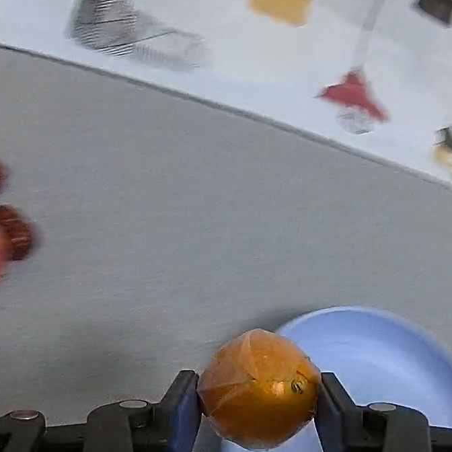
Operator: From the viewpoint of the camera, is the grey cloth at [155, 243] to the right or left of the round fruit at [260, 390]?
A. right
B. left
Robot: B. left
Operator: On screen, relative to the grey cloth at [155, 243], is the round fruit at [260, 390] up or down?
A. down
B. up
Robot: A. down
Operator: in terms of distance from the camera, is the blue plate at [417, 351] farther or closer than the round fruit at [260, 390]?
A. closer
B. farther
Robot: B. farther
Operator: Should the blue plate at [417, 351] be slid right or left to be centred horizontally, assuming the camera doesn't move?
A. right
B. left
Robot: B. left
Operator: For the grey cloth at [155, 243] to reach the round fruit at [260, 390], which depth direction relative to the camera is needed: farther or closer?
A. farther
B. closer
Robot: B. closer
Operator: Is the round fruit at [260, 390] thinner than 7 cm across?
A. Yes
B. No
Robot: A. Yes
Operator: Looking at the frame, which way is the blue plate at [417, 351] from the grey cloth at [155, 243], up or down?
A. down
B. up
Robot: A. down
